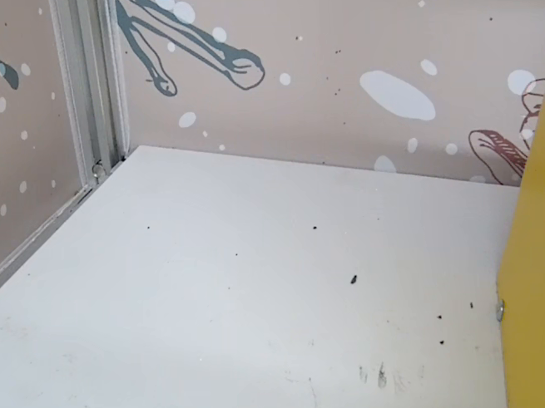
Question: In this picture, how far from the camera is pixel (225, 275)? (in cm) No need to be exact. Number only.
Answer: 35

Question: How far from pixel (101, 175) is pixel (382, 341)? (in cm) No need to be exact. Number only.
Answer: 34

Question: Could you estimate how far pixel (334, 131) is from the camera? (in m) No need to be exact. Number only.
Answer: 0.51

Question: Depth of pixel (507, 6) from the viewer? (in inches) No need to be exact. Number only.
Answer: 17

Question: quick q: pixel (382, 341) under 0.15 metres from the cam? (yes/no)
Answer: No.

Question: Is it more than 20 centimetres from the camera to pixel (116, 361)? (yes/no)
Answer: Yes.

